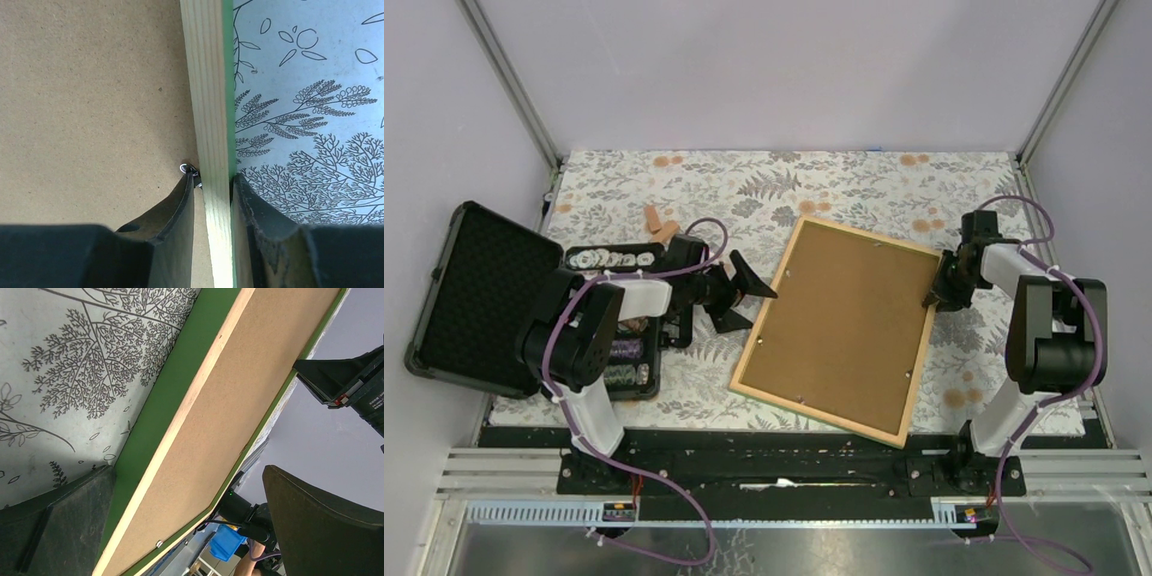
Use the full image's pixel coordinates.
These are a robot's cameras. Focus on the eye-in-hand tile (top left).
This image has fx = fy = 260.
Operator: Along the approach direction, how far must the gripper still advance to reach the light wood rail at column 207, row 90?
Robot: Approx. 1.3 centimetres.
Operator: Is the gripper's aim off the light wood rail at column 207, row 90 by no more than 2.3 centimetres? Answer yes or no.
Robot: No.
